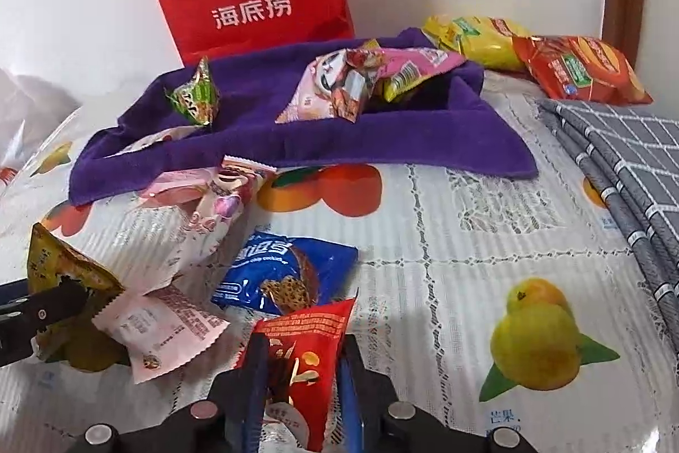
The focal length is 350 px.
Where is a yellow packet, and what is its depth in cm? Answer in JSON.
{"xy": [481, 38], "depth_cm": 31.4}
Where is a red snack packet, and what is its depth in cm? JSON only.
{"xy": [572, 66], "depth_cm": 24.9}
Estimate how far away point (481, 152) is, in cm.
20.9
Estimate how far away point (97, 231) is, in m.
0.25
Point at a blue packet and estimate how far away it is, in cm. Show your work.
Position in the image: (278, 275)
Edges: (230, 267), (342, 283)
Span in pixels = √((342 - 230)² + (283 - 267)²) = 113 px
Actual span ≈ 6.0 cm
Distance = focal length · actual span / span in pixels = 350 · 6.0 / 113 = 18.6 cm
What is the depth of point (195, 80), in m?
0.29
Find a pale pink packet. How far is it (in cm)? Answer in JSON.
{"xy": [162, 329], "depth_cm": 15.9}
